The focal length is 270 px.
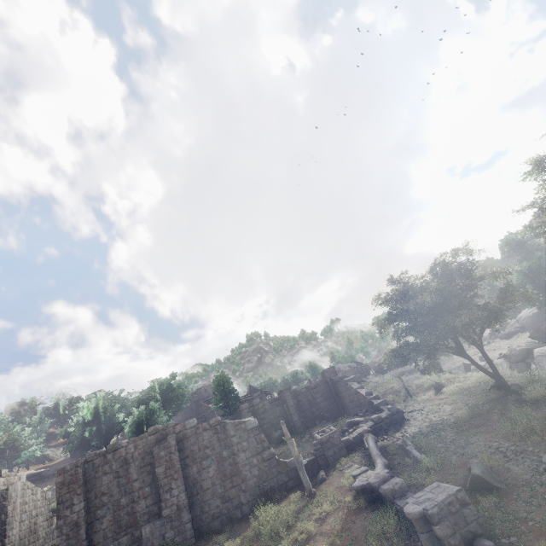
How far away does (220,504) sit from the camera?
15.1 meters

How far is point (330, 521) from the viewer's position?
11.2 metres

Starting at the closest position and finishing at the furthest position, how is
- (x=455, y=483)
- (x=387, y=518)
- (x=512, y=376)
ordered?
(x=387, y=518)
(x=455, y=483)
(x=512, y=376)

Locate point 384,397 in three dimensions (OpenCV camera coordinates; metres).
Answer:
(11.41, 12.72, 27.98)

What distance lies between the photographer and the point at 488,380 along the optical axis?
20.8m

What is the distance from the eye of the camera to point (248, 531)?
12977 millimetres

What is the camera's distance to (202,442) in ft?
54.2

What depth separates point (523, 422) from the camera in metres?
11.3

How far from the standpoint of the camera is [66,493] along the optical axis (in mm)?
14609

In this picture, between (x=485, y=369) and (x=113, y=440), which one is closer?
(x=485, y=369)

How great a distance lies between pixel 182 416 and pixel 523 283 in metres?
83.5

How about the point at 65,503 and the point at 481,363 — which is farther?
the point at 481,363

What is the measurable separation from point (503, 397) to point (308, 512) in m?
12.8

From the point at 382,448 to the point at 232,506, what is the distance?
899 centimetres

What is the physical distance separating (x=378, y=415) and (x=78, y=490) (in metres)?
17.9

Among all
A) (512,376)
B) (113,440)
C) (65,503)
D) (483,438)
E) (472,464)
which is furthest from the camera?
(113,440)

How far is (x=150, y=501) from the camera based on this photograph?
15.0 m

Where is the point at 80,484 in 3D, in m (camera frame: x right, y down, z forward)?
(-10.47, 11.49, 14.85)

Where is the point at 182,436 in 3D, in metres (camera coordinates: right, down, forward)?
(-5.53, 9.94, 16.61)

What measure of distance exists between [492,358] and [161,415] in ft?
196

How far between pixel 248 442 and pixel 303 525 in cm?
580

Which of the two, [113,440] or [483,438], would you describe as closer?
[483,438]

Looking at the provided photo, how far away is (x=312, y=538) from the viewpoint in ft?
35.6
